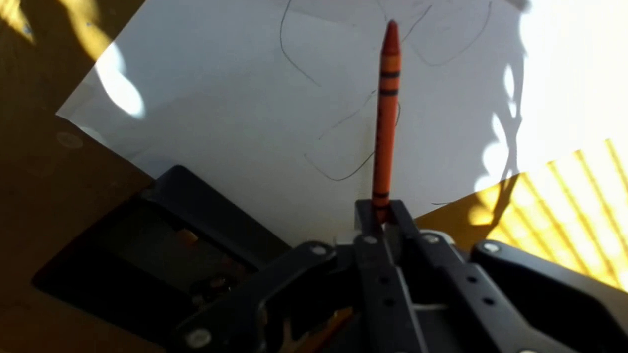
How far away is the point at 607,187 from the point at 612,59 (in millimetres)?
95

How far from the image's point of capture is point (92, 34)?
0.20m

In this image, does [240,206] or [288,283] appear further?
[240,206]

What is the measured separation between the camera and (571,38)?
18.0cm

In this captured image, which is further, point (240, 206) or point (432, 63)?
point (240, 206)

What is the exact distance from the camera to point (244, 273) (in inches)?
13.02

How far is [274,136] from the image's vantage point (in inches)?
9.21

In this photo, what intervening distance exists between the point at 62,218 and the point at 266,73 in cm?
23.6

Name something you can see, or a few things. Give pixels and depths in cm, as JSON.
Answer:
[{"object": "slender red-orange crayon", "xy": [386, 131], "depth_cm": 14.9}]

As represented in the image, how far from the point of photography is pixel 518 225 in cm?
26.7

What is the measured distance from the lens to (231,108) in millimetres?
224

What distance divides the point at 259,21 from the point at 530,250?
10.11 inches

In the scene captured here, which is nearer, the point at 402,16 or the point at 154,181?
the point at 402,16

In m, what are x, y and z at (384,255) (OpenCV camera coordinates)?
(0.023, 0.025, 0.116)

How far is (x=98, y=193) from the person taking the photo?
0.29 meters

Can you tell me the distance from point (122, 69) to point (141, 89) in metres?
0.01

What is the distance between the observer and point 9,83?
22.7 centimetres

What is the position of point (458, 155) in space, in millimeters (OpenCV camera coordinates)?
(92, -13, 231)
